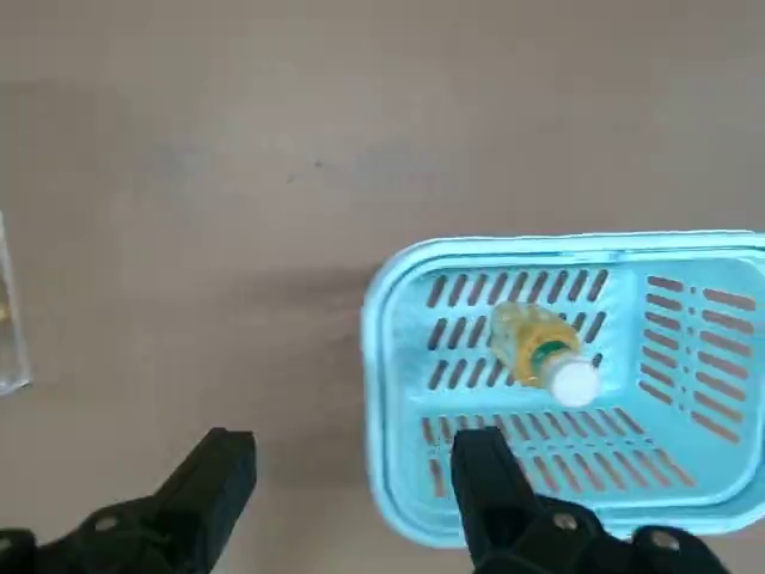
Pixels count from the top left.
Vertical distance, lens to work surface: 48.6 centimeters
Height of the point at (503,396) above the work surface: 0.0 centimeters
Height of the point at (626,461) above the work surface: 11.3 centimeters
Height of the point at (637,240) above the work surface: 18.0 centimeters
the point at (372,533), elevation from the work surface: 0.0 centimeters
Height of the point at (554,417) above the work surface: 3.3 centimeters
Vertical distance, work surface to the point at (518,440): 7.3 centimeters
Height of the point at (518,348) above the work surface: 9.7 centimeters
